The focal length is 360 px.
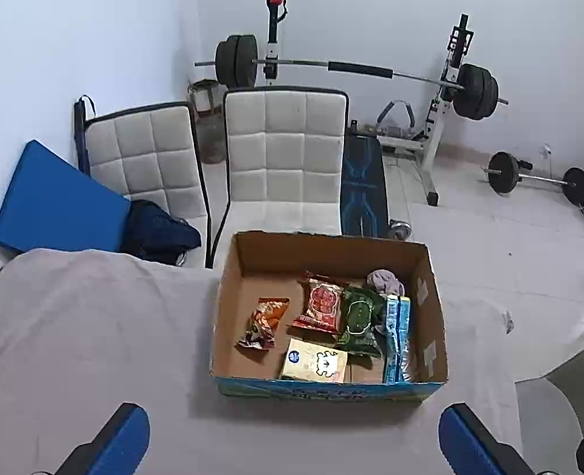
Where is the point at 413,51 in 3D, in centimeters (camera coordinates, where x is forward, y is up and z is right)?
(182.1, 113.3, 70.2)

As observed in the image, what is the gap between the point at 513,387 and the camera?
51.1 cm

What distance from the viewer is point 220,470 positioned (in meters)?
0.418

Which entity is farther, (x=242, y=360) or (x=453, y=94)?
(x=453, y=94)

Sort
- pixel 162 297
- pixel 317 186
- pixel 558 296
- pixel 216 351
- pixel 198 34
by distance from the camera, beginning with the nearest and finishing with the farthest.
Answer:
pixel 216 351, pixel 162 297, pixel 317 186, pixel 558 296, pixel 198 34

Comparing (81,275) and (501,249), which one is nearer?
(81,275)

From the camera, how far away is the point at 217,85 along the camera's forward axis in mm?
1884

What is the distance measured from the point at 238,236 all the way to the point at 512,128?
2.338m

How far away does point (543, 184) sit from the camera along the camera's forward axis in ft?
7.500

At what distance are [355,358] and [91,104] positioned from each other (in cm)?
106.7

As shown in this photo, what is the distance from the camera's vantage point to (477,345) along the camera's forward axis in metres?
0.565

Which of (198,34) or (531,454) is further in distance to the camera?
(198,34)

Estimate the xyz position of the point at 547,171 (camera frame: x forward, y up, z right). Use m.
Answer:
(2.231, 0.613, 1.975)

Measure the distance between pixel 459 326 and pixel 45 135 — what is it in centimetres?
112.4

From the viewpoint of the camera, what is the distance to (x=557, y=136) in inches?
78.98

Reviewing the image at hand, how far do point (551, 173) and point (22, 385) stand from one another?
3.192m

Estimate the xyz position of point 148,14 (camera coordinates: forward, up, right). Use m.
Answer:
(1.216, 0.988, -0.597)

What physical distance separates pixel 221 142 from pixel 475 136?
1.693m

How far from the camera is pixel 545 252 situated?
1.764m

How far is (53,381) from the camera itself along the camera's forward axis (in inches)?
18.99

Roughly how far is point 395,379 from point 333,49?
1912mm

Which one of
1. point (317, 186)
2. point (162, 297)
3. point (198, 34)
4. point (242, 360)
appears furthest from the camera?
point (198, 34)

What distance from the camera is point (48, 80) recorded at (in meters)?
0.761
